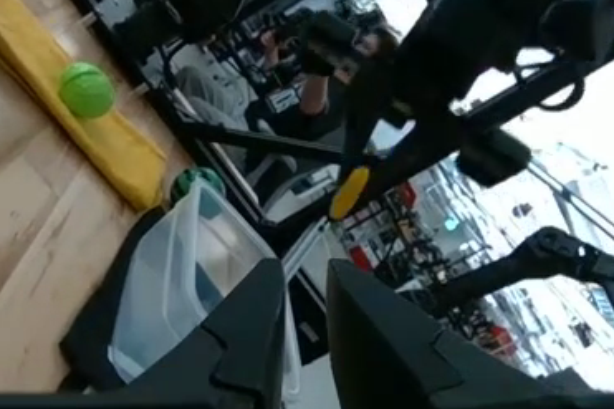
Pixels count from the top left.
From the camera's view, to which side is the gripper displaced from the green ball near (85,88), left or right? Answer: Right.
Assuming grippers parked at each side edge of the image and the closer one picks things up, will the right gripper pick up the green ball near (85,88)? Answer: No.
